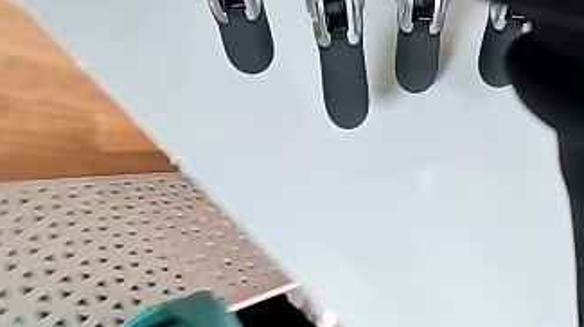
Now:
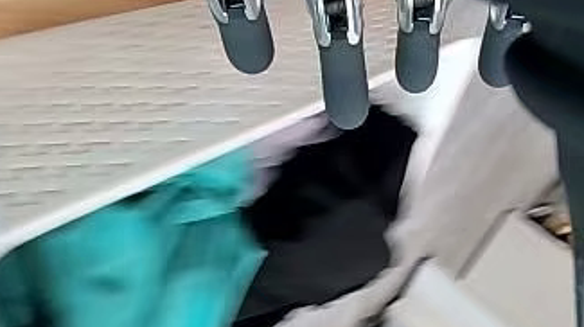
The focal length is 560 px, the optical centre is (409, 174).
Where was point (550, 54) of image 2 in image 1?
on the gripper
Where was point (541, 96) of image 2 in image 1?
on the gripper
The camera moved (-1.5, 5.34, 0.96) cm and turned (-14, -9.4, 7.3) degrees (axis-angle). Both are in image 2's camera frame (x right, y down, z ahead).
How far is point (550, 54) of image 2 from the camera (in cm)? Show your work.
Match in image 1: it moves with the camera, so can't triangulate
Estimated depth ≈ 7.0 cm
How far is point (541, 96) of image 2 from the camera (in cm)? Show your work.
Match in image 1: it moves with the camera, so can't triangulate
Estimated depth ≈ 7.2 cm
